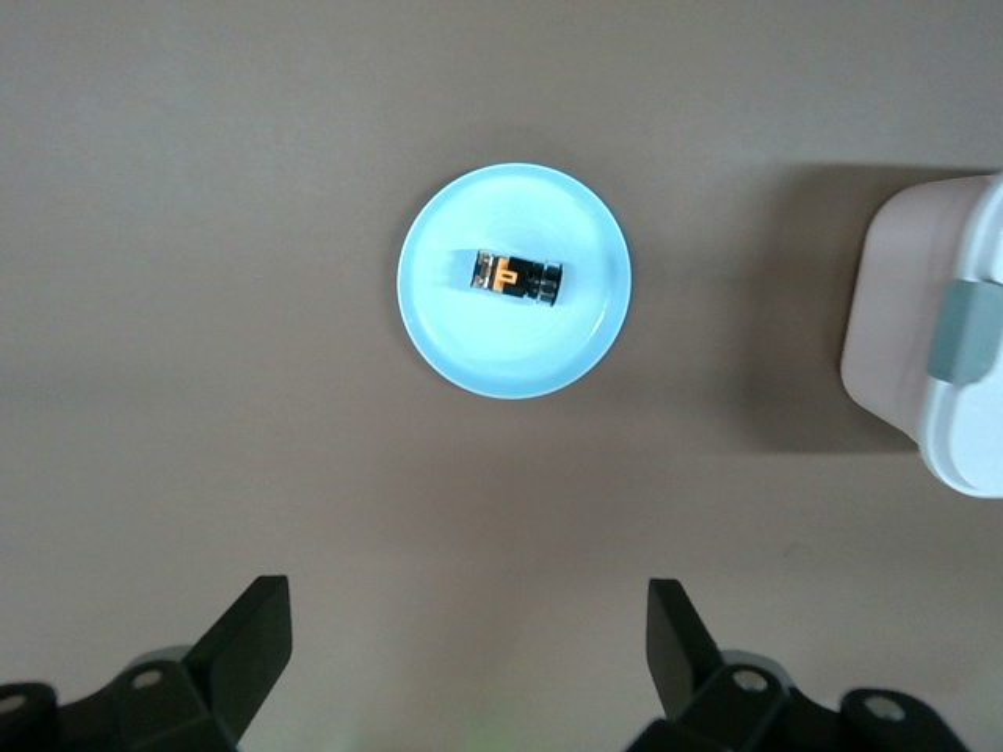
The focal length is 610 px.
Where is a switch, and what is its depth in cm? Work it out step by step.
Location: (517, 276)
Endpoints: (473, 268), (558, 285)
Size in the image = sqrt((558 - 473)^2 + (285 - 268)^2) = 87 px
Physical size: about 6.5 cm
Depth = focal length * physical size / size in the image = 610 * 6.5 / 87 = 45.6 cm
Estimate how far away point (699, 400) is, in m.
0.545
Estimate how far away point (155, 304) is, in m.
0.474
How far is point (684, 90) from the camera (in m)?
0.470
